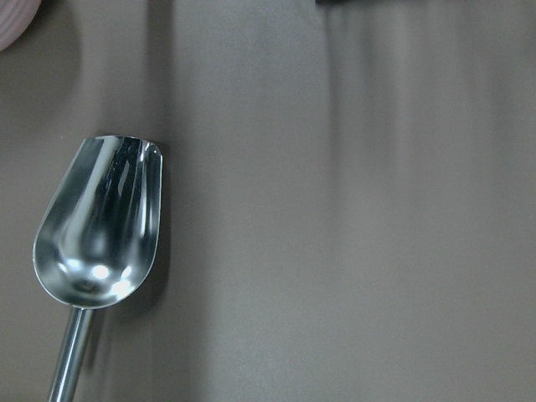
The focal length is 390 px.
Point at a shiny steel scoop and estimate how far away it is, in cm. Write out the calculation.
Pixel: (99, 219)
Edges: (34, 242), (137, 289)
Size in pixels = √((137 − 34)² + (289 − 242)²) = 113 px
Real size ≈ 7.9 cm
Depth = focal length × real size ÷ size in pixels = 390 × 7.9 ÷ 113 = 27.3 cm
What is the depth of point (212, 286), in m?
0.306
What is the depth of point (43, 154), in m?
0.308
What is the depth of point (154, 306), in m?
0.306
